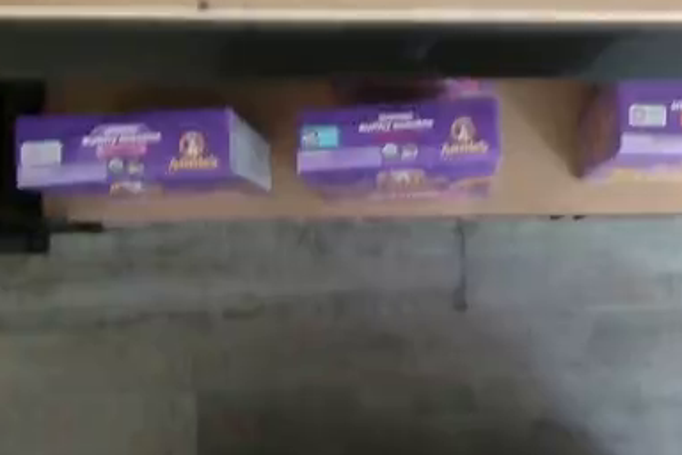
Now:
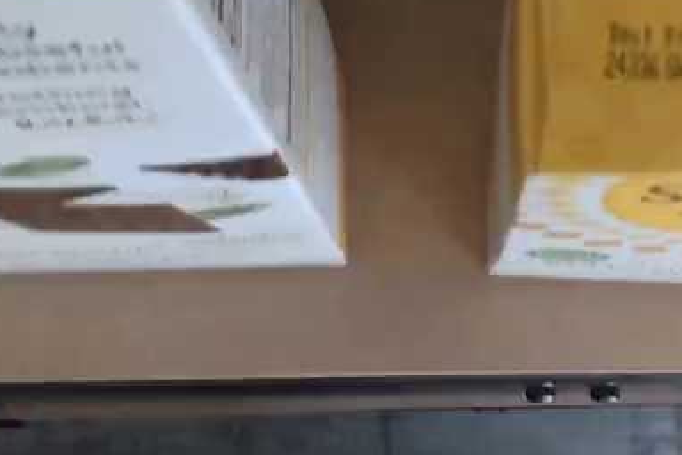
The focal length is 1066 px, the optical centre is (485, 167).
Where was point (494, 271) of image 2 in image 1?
out of view
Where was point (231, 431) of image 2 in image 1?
[310, 237]
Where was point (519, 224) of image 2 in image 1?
out of view
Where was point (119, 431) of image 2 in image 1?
[200, 236]
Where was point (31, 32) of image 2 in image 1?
out of view
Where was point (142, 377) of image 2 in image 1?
[403, 15]
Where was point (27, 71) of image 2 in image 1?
out of view
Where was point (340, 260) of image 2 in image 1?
out of view
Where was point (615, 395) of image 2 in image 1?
out of view
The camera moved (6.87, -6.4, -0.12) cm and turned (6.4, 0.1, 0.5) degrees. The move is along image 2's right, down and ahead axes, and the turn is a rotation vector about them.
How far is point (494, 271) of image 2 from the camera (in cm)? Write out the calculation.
In image 1: out of view, so can't triangulate
Depth by eye ≈ 28.3 cm
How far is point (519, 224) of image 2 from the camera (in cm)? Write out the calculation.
In image 1: out of view, so can't triangulate
Depth by eye ≈ 20.9 cm
